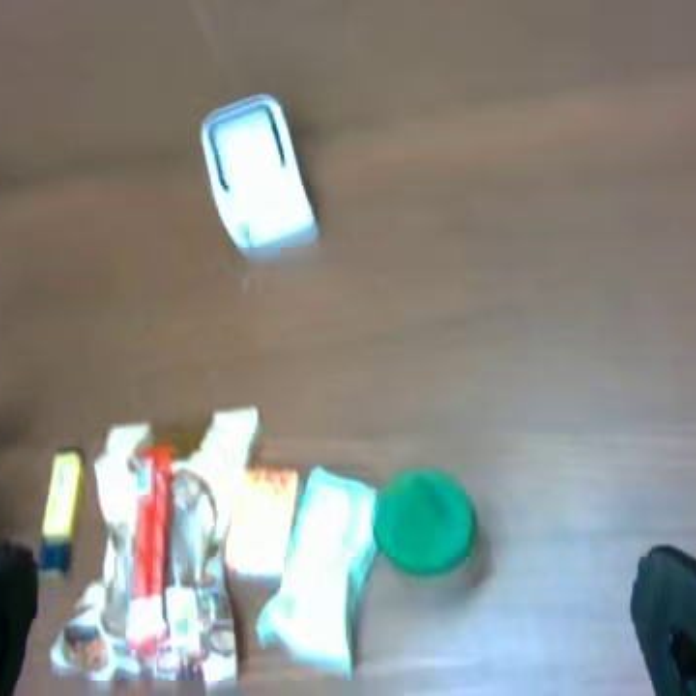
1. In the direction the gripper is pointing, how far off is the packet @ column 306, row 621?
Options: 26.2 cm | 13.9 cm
26.2 cm
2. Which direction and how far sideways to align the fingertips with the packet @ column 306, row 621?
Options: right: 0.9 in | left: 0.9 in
left: 0.9 in
